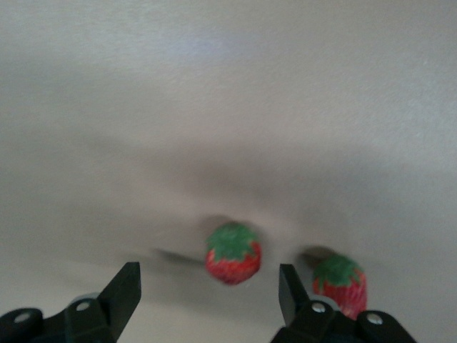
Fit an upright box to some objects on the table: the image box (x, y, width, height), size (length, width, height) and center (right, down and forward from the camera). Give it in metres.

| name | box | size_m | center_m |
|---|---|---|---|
| red strawberry | [206, 222, 55, 63] | [0.030, 0.027, 0.027] | [0.002, 0.043, 0.156] |

